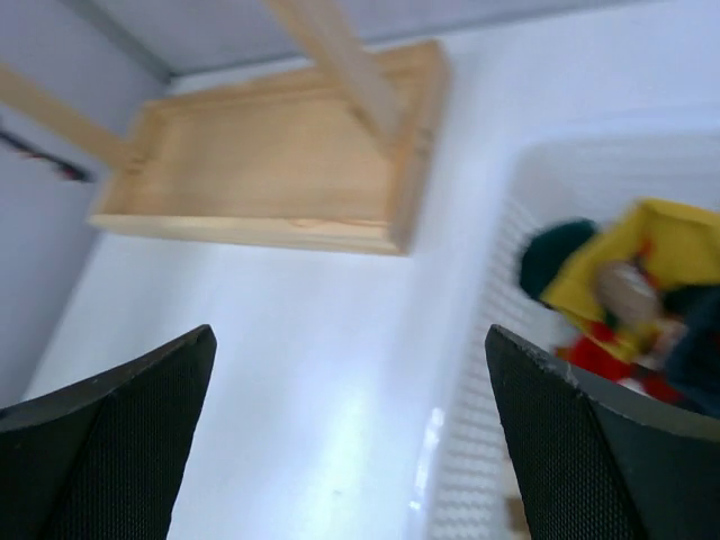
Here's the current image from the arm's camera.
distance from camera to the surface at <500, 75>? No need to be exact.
The depth is 0.49 m.
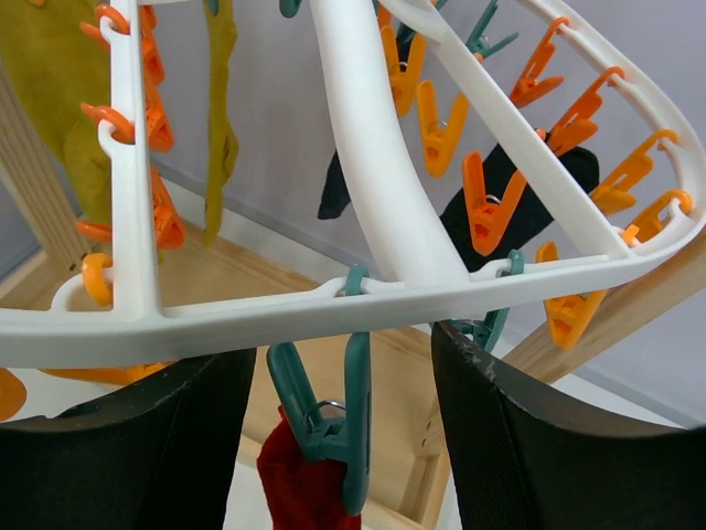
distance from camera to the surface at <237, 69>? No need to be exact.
The depth is 0.55 m.
